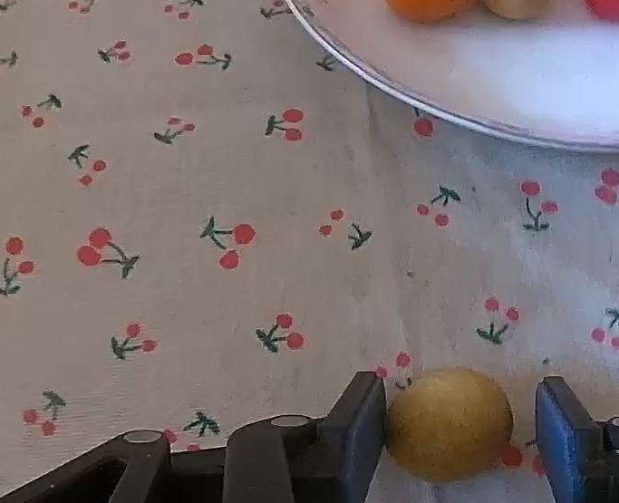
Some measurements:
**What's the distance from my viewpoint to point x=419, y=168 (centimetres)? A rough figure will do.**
21 centimetres

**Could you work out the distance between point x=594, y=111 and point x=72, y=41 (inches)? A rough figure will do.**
7 inches

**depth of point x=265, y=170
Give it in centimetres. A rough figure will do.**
21 centimetres

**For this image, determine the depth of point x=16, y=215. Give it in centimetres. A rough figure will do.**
20 centimetres

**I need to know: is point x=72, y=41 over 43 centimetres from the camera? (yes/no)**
no

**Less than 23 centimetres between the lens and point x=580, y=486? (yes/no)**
yes

